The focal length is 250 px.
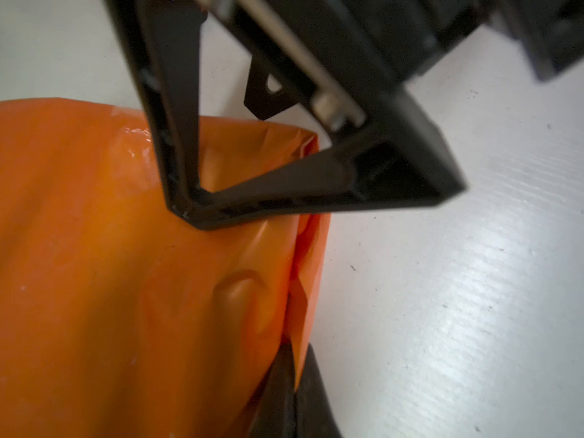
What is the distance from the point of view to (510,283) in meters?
0.13

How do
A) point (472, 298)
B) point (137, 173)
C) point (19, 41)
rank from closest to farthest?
point (137, 173) < point (472, 298) < point (19, 41)

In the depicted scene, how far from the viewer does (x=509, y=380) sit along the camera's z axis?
0.410 ft

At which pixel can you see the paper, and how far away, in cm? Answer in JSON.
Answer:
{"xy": [79, 265], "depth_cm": 9.2}

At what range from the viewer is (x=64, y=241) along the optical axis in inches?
3.75

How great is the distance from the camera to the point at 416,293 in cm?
14.2

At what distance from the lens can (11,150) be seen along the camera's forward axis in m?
0.11

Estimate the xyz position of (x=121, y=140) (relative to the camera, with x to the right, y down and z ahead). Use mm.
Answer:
(-73, -31, 105)

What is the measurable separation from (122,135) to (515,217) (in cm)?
20.8

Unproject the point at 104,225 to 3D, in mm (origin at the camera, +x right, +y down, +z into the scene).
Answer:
(-72, 2, 95)

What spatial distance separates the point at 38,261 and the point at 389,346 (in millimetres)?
169

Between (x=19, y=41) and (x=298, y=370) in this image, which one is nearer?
(x=298, y=370)

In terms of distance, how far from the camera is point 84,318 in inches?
3.43

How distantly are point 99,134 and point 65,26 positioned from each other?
0.27 metres

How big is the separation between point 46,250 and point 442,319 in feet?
0.62

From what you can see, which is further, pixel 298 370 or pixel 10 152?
pixel 10 152

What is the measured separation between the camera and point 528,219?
0.14m

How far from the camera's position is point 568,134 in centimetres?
14.2
